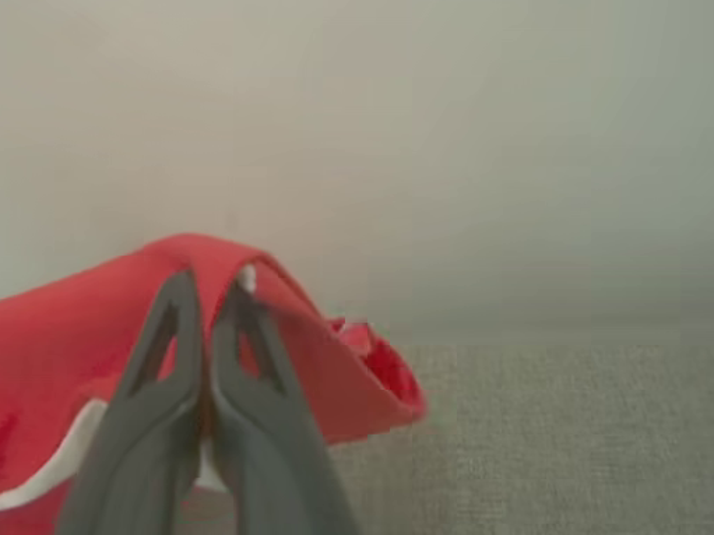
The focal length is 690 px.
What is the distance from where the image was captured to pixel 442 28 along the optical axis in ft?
1.020

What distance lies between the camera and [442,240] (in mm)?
375

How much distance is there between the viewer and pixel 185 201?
0.375m

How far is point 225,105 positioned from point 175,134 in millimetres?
34

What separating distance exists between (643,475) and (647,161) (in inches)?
6.63

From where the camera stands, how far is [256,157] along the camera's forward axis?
14.00 inches

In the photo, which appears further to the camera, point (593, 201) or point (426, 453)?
point (593, 201)

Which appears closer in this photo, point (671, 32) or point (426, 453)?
point (426, 453)

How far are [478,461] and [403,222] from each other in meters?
0.161

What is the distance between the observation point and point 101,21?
0.319m

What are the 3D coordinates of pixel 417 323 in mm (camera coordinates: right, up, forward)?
(34, -32, 409)

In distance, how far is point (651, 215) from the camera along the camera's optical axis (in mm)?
355

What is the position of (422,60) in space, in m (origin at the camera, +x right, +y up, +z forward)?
(0.029, 0.094, 0.320)

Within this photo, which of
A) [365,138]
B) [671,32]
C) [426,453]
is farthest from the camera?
[365,138]

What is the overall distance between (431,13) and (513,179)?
0.300ft

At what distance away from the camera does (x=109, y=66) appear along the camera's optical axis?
1.091 feet

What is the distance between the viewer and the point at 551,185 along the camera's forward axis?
0.351m

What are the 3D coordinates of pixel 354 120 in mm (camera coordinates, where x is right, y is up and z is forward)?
(-2, 72, 340)

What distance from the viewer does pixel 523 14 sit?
0.305 m

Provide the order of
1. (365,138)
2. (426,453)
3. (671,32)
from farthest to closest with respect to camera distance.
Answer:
(365,138), (671,32), (426,453)

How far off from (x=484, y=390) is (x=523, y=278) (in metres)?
0.133

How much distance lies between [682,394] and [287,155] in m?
0.205

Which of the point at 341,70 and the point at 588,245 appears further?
the point at 588,245
